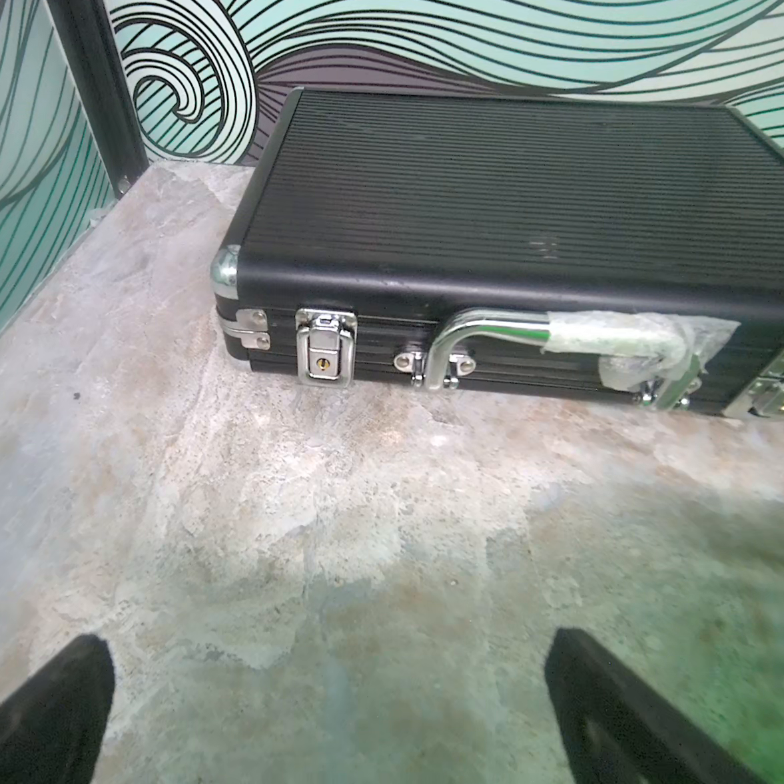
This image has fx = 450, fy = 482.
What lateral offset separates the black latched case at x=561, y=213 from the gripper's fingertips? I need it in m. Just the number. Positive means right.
+0.112
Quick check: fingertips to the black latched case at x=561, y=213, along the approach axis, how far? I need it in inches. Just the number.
6.5
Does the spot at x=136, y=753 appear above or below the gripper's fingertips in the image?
below
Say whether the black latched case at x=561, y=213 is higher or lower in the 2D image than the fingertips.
higher
